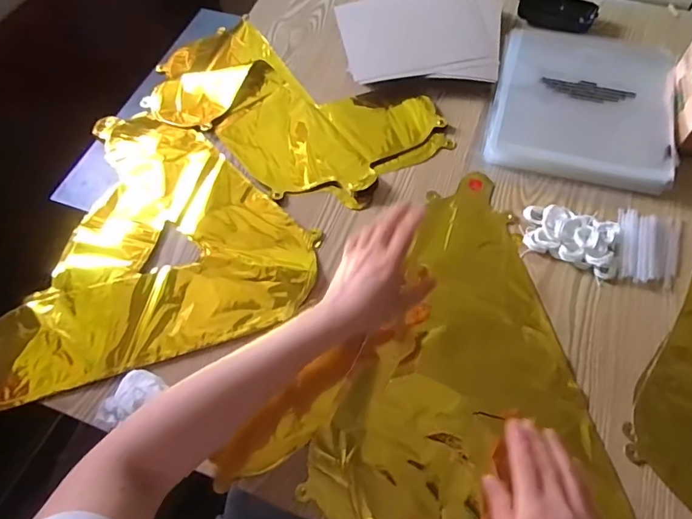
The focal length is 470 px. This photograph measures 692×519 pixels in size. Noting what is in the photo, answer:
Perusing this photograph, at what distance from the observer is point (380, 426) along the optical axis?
0.452 meters

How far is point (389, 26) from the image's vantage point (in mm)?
666

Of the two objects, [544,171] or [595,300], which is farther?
[544,171]

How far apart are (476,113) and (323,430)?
439 mm

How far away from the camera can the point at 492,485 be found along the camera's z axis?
0.386 metres

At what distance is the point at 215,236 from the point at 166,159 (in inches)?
5.69

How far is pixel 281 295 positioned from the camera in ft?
1.742

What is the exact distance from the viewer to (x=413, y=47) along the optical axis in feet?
2.136

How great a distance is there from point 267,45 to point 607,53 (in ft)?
1.595

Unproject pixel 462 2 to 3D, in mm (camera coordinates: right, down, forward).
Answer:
(173, -383, 680)

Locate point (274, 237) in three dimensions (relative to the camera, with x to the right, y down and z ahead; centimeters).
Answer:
(-8.4, -2.7, 56.1)

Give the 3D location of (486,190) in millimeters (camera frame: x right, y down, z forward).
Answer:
(170, -83, 560)

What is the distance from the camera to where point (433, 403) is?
1.504 feet

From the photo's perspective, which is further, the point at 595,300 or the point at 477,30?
the point at 477,30

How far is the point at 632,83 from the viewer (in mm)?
586

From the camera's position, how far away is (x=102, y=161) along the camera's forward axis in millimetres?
667

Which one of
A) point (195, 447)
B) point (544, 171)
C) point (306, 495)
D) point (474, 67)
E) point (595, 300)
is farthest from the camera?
point (474, 67)

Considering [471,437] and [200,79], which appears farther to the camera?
[200,79]

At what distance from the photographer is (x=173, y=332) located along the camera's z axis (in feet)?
1.687

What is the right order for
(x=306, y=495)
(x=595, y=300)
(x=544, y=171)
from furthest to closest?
(x=544, y=171), (x=595, y=300), (x=306, y=495)

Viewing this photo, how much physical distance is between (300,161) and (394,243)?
214mm

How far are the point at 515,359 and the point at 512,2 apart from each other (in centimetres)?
55.7

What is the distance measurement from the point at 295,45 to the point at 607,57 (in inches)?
17.53
